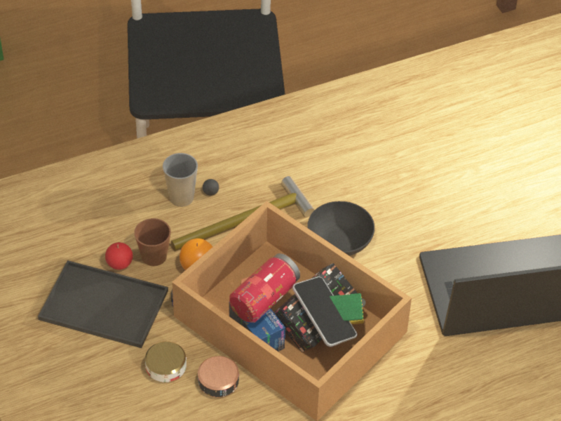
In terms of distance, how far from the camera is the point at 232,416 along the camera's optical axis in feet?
10.202

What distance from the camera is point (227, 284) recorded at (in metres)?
3.327

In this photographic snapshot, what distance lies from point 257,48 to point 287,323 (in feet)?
4.697

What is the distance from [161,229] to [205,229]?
0.106m

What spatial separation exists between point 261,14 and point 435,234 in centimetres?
131.6

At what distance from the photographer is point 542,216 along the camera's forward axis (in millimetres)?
3475

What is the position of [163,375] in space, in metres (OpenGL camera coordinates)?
(-0.242, -0.338, -3.136)

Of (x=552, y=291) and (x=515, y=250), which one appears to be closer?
(x=552, y=291)

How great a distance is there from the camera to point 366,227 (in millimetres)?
3413

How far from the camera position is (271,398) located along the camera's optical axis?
3140mm

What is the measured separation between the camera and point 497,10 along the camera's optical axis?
17.160ft

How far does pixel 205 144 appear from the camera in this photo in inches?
141.84

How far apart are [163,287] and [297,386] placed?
417 mm

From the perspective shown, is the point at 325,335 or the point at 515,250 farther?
the point at 515,250

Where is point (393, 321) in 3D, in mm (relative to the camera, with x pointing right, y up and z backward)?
(234, -230, -3154)

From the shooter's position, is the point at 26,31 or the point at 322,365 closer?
the point at 322,365

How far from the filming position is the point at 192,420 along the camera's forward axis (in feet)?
10.175
